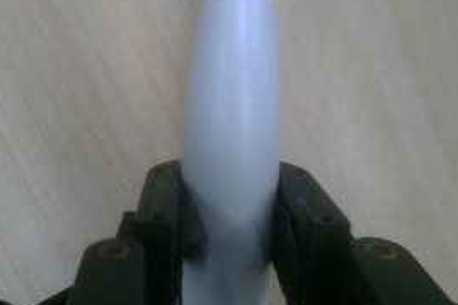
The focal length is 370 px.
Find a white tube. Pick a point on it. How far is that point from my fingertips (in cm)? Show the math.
Where the fingertips would meet: at (219, 186), depth ≈ 11.2 cm
White tube: at (229, 161), depth ≈ 8.3 cm
Forward = object depth - fingertip depth = 8.3 - 11.2 = -2.9 cm
Right of the fingertips ≈ 0.0 cm
Down from the fingertips ≈ -0.7 cm
Distance = √(forward² + right² + down²) = √((-2.9)² + 0.0² + (-0.7)²) = 3.0 cm
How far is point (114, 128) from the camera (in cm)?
12.4
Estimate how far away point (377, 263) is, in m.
0.07
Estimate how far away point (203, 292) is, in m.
0.09
